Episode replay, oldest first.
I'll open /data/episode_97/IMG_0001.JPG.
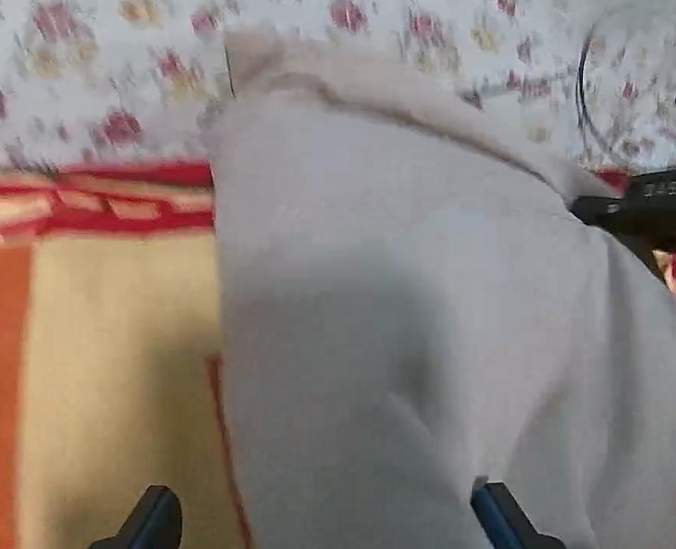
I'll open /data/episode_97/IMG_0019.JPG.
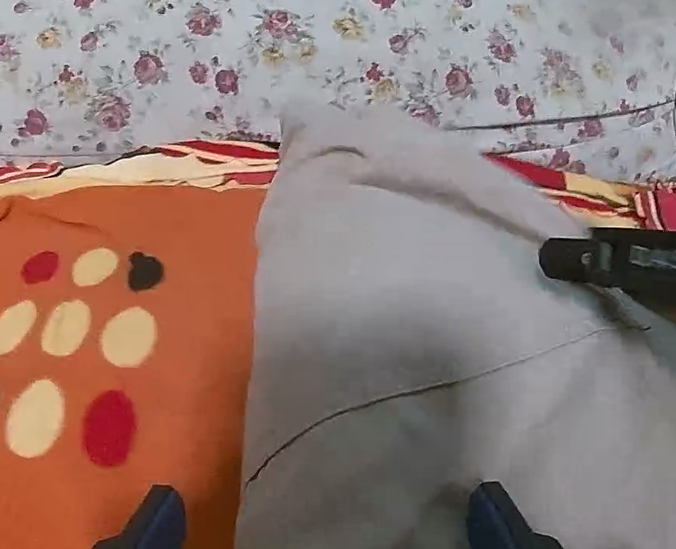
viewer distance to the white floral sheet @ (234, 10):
344 millimetres.
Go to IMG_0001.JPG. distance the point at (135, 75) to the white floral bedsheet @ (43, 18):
81 millimetres.
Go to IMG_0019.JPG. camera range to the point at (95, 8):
324 millimetres.
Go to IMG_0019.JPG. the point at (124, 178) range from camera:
332 millimetres.
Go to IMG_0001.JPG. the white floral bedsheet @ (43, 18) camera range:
227 millimetres.
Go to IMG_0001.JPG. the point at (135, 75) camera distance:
261 millimetres.
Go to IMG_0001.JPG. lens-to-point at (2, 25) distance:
217 millimetres.
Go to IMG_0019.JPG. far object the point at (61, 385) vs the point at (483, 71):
The point at (483, 71).
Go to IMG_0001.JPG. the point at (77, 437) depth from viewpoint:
150 millimetres.
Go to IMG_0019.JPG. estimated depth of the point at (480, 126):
397 millimetres.
